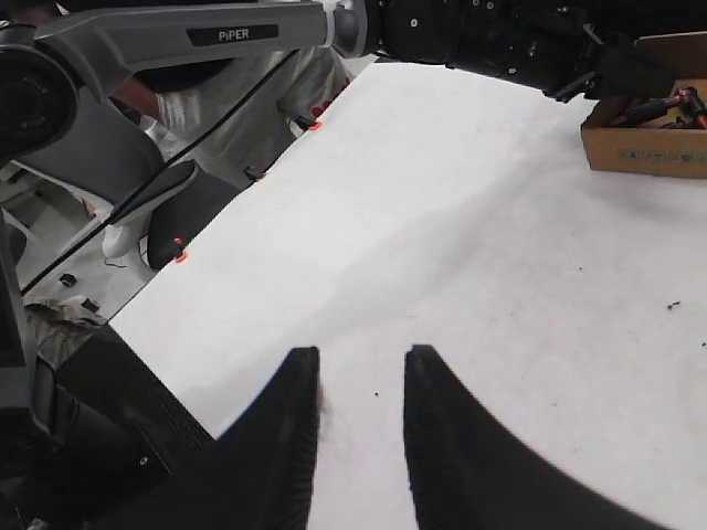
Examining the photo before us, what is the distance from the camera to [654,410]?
1.173ft

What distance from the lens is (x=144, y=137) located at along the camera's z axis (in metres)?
1.284

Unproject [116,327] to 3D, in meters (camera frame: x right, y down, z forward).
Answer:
(-0.324, 0.115, 0.728)

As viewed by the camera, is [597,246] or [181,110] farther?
[181,110]

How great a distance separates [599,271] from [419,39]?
23.5 centimetres

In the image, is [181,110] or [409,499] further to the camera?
[181,110]

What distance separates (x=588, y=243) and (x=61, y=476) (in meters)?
0.491

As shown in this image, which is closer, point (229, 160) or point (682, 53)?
point (682, 53)

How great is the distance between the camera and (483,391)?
1.383 feet

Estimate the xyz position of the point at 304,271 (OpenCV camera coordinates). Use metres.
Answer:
(-0.064, 0.034, 0.625)

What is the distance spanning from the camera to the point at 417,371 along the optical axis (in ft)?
0.363

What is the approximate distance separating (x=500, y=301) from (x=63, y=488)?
40.7 cm

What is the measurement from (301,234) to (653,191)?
38.7cm

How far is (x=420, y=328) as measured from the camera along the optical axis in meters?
0.490

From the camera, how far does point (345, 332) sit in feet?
1.738

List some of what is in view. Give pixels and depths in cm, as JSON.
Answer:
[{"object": "white cloth", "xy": [497, 277], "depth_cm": 48.9}]

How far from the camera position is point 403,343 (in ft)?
1.600

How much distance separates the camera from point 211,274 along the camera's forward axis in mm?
708
